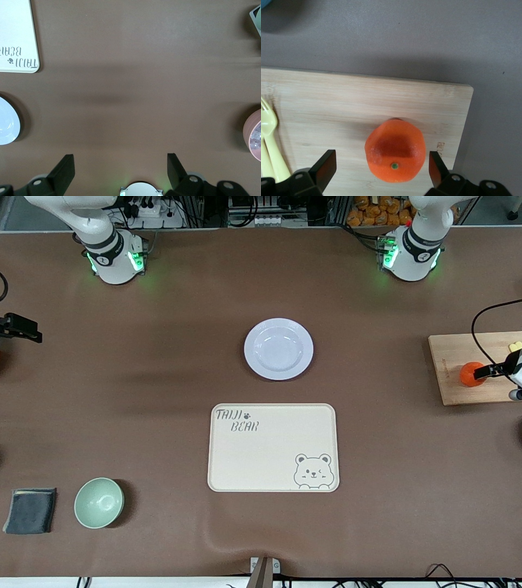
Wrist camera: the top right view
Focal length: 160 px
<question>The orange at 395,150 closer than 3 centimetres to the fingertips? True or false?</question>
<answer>True</answer>
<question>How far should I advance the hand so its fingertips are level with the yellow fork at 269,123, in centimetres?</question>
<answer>Approximately 5.1 centimetres</answer>
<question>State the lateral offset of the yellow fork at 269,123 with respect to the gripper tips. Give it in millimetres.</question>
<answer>Left: 158 millimetres</answer>
